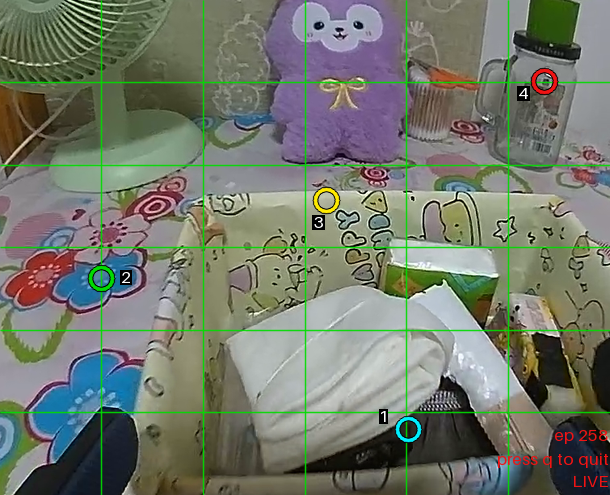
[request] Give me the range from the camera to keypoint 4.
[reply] 17.4 inches
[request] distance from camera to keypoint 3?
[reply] 9.5 inches
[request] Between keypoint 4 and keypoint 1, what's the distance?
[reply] 15.7 inches
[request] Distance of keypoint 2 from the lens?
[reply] 13.7 inches
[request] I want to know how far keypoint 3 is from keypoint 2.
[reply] 7.8 inches
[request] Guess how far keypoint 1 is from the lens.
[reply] 7.9 inches
